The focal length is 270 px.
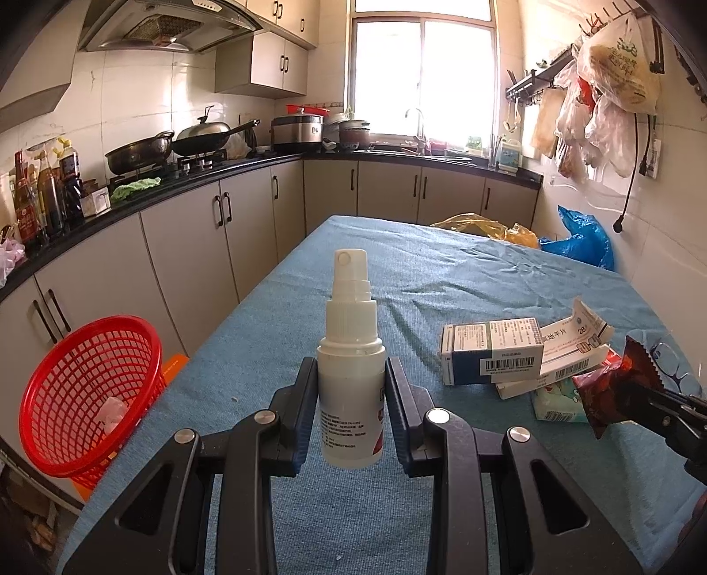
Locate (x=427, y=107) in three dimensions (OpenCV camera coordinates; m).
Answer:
(0.567, -1.401, 1.630)

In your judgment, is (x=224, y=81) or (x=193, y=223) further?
(x=224, y=81)

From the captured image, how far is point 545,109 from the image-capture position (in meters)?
0.874

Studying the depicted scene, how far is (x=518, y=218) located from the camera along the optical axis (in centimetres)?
131.9

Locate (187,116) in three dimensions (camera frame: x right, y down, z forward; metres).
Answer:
(-0.948, -1.020, 1.095)

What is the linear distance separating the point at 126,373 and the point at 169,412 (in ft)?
0.568

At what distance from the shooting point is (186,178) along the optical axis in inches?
30.59

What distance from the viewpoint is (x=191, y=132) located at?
95.8 centimetres

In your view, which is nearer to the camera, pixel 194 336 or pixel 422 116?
pixel 194 336

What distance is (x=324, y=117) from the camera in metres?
1.620

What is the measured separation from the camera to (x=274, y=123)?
1.427 metres

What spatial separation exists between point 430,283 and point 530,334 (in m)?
0.171

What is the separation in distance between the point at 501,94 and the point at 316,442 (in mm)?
2207

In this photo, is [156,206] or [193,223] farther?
[193,223]

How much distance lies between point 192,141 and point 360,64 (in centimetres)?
151.1

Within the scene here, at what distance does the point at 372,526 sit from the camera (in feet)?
0.343

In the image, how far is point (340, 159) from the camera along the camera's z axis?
4.837ft

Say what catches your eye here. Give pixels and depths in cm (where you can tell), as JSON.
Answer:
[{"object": "red basket", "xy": [89, 398]}, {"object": "white spray bottle", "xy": [351, 376], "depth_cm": 10.3}]
